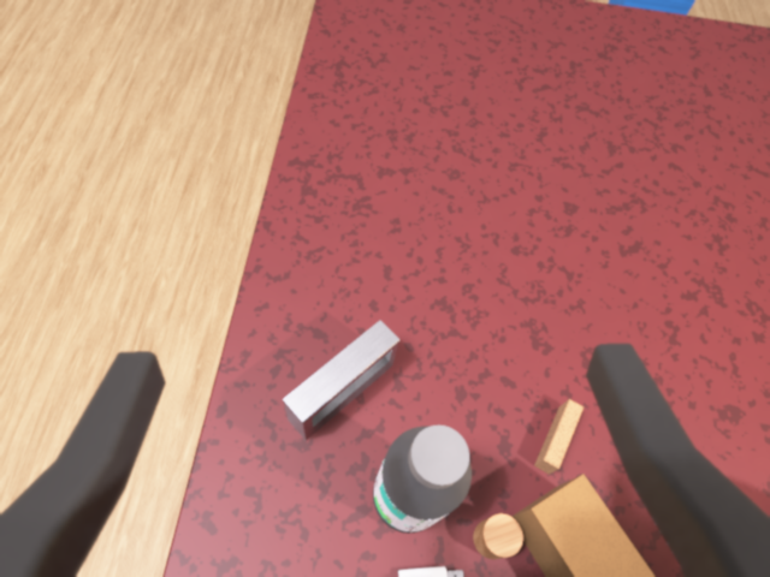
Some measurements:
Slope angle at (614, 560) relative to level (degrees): 0 deg
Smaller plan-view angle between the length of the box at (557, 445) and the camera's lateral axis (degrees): 60 deg
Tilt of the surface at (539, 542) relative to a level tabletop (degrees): 90 deg
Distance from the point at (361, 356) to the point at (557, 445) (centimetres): 15.9 centimetres
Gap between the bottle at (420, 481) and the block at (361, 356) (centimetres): 5.4 centimetres
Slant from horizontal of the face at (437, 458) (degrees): 0 deg
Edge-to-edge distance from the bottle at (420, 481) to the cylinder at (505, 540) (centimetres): 2.8 centimetres
